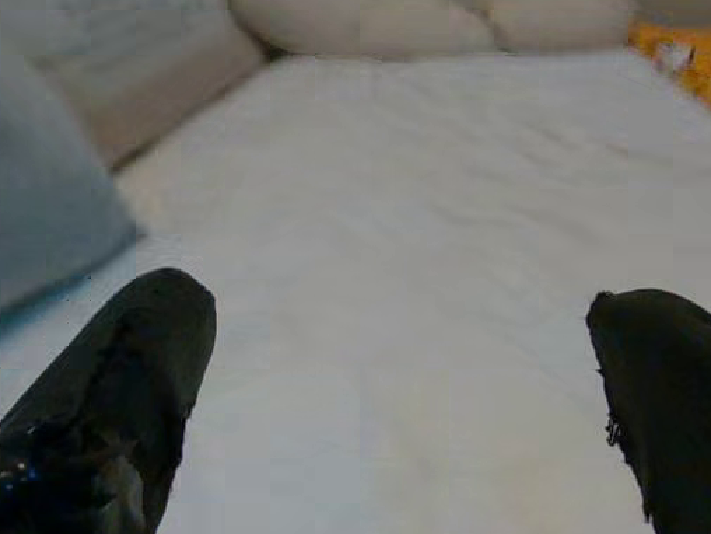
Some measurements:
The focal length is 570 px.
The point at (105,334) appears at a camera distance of 74 mm.
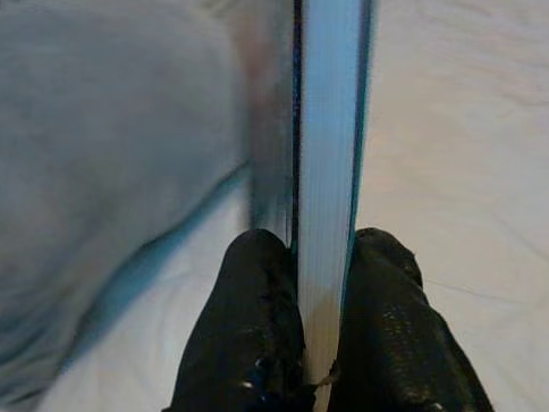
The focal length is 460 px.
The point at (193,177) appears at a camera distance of 420 mm.
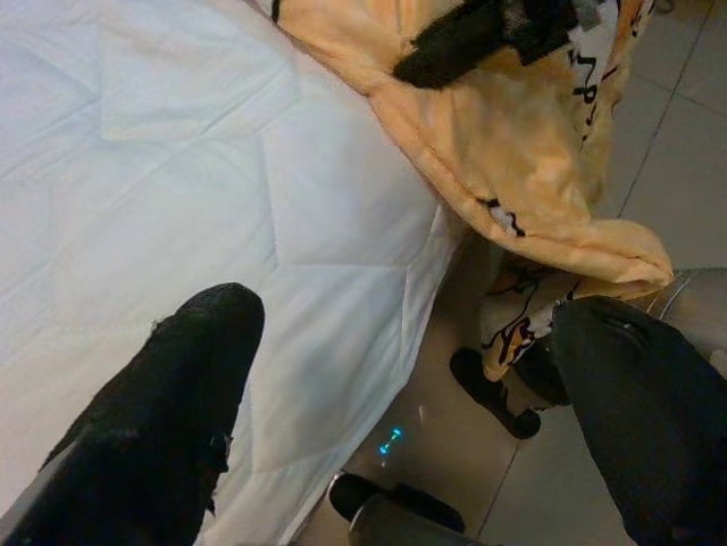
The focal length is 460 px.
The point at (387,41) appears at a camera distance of 285 mm.
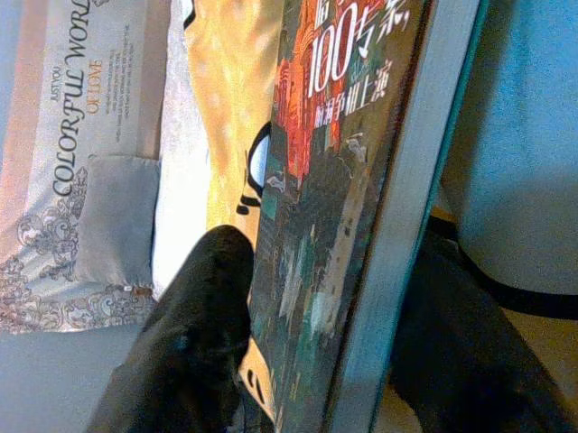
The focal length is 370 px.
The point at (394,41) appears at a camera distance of 68 mm.
